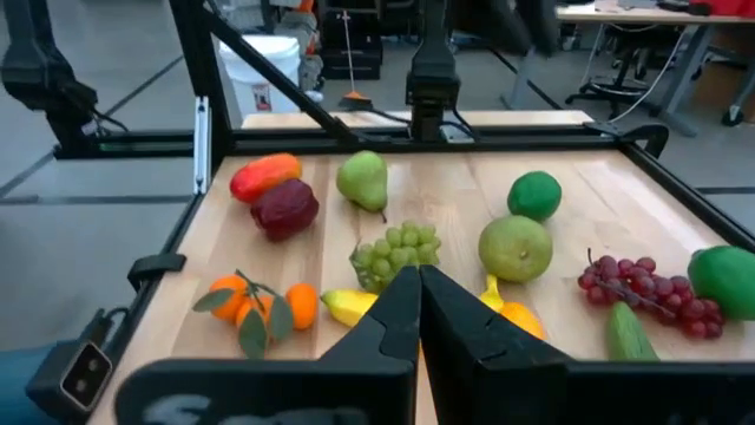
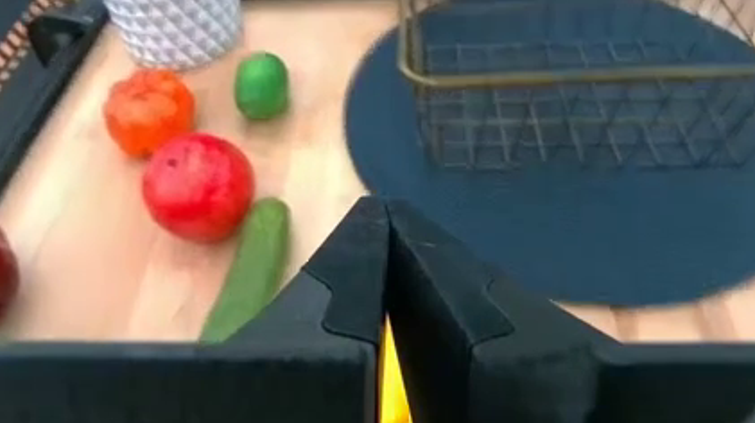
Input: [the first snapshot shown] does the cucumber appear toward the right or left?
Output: Right
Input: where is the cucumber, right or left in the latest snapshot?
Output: Left
